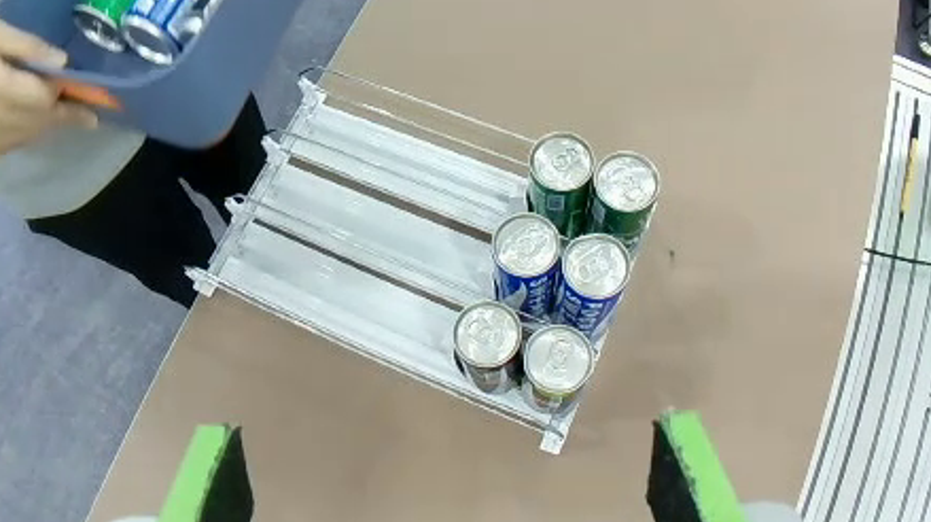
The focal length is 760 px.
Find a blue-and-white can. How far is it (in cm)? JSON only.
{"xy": [596, 264], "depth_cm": 55.6}
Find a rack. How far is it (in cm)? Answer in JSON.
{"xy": [378, 200], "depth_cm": 74.3}
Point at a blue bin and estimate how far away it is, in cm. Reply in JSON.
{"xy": [185, 105], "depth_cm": 50.4}
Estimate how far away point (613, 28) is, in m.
0.82
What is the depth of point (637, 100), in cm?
77.5
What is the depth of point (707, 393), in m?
0.65
